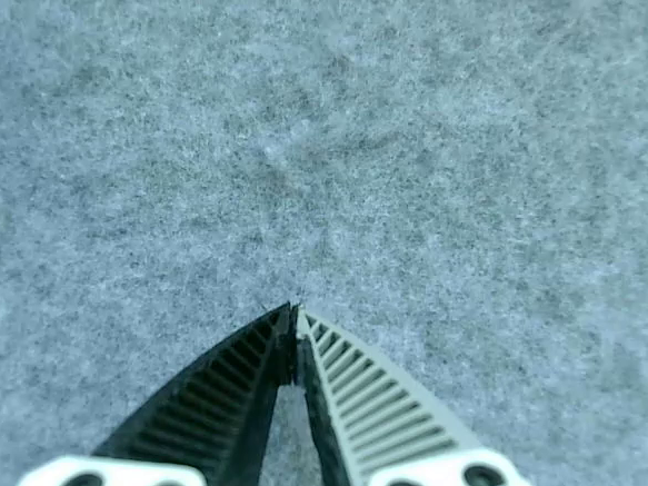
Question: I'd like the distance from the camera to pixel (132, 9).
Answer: 13.6 centimeters.

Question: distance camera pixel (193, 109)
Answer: 13.3 centimeters.

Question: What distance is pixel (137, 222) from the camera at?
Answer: 13.0 centimeters.

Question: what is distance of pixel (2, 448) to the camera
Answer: 12.2 centimeters.

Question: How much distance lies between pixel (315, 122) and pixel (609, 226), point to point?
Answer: 7.9 centimeters.

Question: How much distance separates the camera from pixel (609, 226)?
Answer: 12.8 centimeters.

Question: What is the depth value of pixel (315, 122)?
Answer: 13.0 centimeters.

